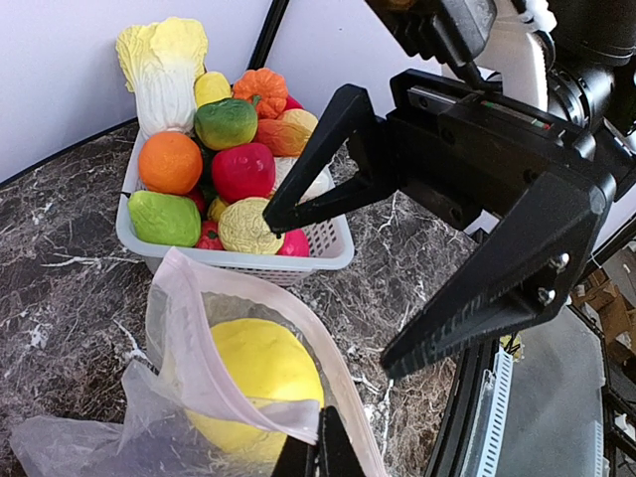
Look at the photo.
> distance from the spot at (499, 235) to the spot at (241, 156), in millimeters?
318 millimeters
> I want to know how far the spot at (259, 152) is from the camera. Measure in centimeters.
37.3 centimeters
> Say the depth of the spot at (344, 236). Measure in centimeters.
40.8 centimeters
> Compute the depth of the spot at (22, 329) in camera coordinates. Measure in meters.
0.273 meters
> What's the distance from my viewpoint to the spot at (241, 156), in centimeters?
36.3 centimeters
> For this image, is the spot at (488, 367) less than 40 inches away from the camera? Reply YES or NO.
YES
